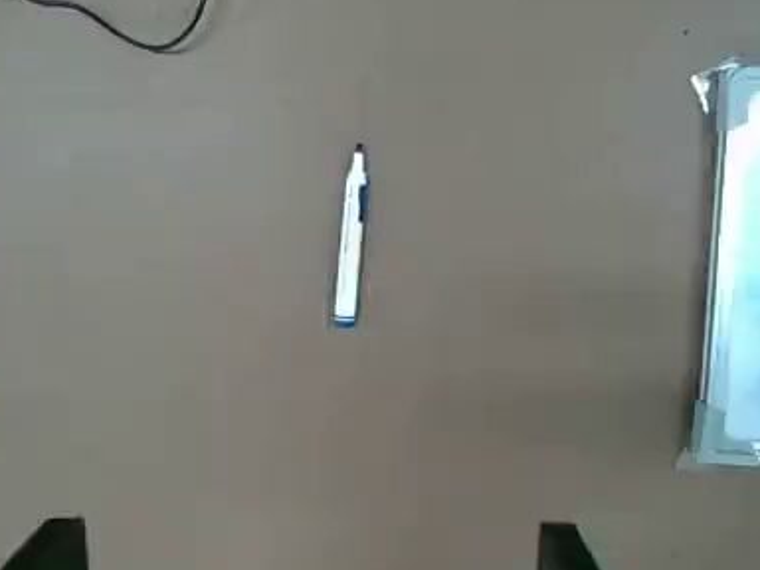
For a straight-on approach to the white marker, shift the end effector 1 millimeter right and 72 millimeters up.
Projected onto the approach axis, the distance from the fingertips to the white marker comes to 431 millimeters.
